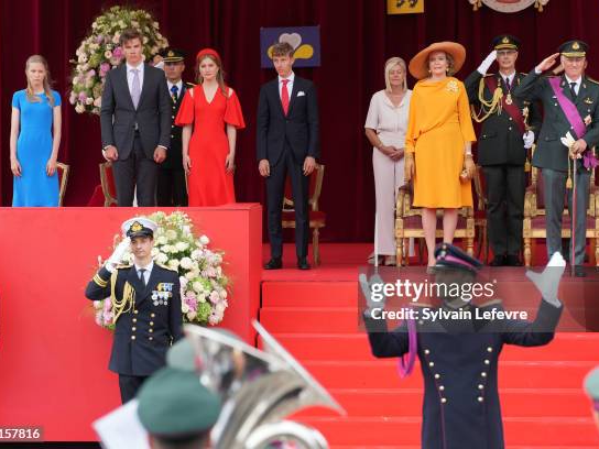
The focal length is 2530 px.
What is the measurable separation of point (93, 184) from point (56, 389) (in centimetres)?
956

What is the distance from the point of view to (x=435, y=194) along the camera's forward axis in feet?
59.1

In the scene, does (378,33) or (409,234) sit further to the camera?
(378,33)

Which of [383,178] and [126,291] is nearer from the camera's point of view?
[126,291]

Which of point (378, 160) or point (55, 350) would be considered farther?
point (378, 160)

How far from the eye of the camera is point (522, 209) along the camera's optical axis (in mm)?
19080

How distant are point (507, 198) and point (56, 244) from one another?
12.8 ft

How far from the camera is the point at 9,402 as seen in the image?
1687 cm

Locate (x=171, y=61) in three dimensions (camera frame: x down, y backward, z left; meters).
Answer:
(-1.32, -20.47, 1.04)

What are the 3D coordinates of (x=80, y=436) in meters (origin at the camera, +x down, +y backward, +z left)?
(1.41, -16.87, 1.46)

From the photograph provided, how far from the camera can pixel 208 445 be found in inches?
210

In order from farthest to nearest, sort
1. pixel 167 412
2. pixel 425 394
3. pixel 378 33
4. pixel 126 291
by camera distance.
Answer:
pixel 378 33 → pixel 126 291 → pixel 425 394 → pixel 167 412

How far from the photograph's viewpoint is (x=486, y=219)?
20158mm

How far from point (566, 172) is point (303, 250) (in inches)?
95.4

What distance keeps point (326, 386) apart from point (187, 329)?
34.9 feet

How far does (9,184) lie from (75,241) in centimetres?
921

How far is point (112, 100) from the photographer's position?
59.4 ft

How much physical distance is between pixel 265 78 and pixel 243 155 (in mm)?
822

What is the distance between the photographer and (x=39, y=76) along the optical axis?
60.3 feet

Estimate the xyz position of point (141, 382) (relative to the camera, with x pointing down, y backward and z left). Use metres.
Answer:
(0.94, -15.01, 0.94)

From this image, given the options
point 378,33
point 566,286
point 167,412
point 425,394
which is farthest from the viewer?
point 378,33

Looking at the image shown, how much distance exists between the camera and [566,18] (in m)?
25.1

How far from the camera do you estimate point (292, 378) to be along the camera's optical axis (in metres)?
6.18
